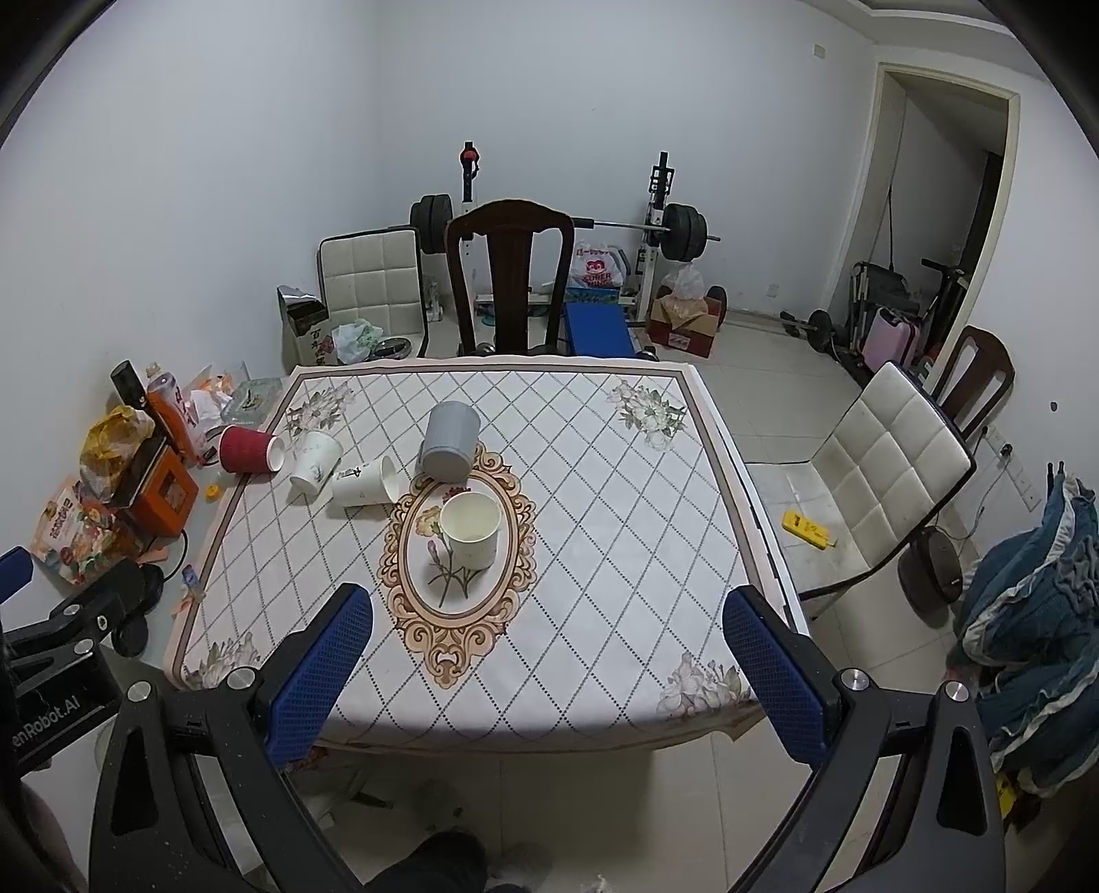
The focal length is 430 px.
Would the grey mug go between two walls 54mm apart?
No.
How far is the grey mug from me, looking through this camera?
605mm.
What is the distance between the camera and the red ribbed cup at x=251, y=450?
598mm.
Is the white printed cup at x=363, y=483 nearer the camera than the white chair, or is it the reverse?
The white printed cup.
